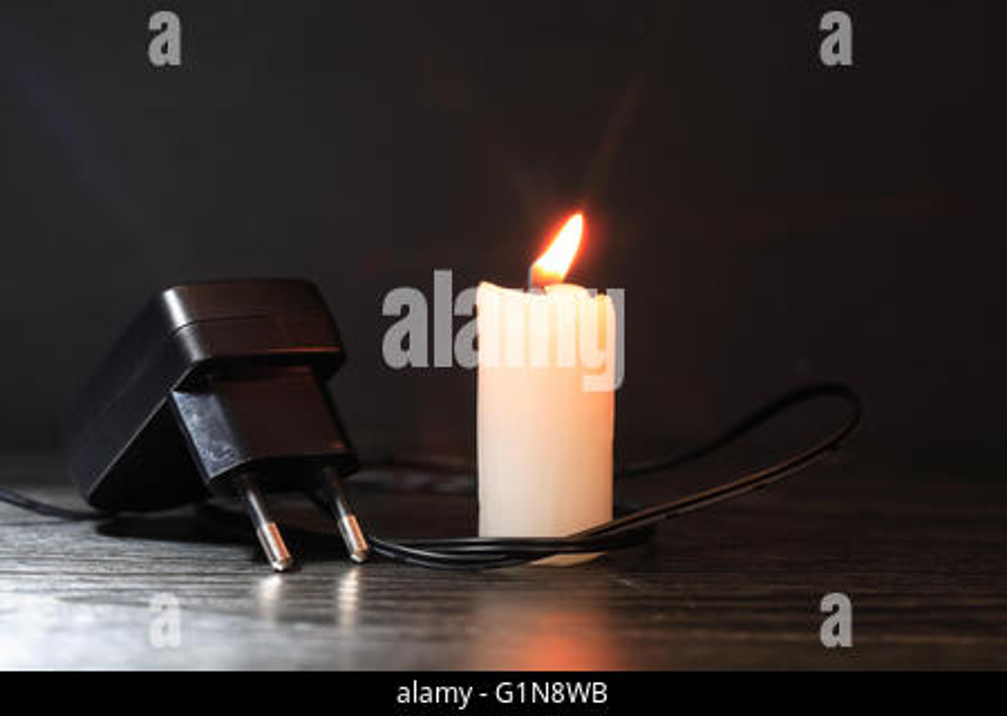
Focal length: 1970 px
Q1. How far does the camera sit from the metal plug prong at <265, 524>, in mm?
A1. 373 mm

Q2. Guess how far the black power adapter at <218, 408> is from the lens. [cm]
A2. 38 cm

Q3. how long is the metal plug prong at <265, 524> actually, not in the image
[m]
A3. 0.02 m

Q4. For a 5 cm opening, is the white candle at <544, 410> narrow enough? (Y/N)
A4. Y

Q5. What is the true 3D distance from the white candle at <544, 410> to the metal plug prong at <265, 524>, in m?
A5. 0.06 m

